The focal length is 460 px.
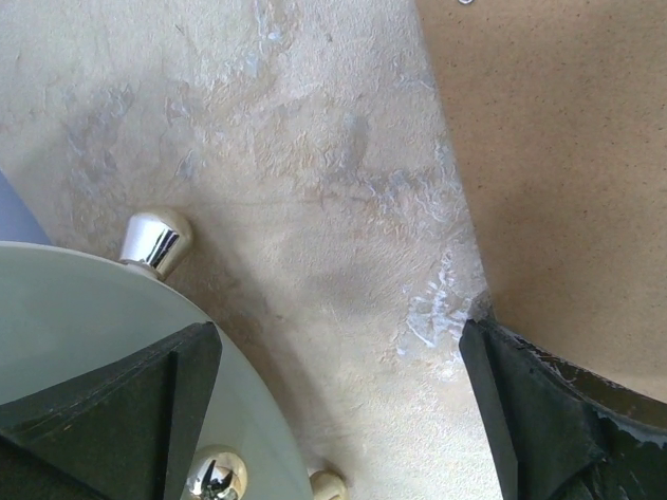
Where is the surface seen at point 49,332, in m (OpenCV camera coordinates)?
(-0.083, 0.024, 0.139)

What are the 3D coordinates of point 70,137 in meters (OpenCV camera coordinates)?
(-0.114, -0.049, 0.206)

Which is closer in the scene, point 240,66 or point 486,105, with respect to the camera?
point 486,105

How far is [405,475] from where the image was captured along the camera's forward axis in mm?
208

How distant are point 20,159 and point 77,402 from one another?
0.199m

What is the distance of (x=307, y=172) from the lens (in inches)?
5.98

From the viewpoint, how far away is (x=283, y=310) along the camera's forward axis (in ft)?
0.632

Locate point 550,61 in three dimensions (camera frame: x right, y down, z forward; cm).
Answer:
(5.0, -4.4, 10.2)

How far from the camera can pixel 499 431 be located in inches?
4.81

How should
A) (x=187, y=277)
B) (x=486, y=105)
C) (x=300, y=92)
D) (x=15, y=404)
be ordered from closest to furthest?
(x=15, y=404) < (x=486, y=105) < (x=300, y=92) < (x=187, y=277)

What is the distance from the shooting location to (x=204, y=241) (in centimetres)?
19.6

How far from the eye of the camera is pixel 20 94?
0.208 m

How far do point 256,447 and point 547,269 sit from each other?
0.417ft

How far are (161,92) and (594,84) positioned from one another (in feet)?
0.458

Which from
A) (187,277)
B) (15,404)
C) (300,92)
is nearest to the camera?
(15,404)

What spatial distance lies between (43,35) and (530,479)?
8.76 inches

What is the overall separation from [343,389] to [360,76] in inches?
5.18

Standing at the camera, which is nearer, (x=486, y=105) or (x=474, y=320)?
(x=486, y=105)

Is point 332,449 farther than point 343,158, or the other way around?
point 332,449

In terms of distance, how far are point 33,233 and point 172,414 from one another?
20.4 centimetres

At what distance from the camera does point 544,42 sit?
10.1cm

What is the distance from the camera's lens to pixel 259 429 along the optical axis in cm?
18.1

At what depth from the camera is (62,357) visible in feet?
0.460
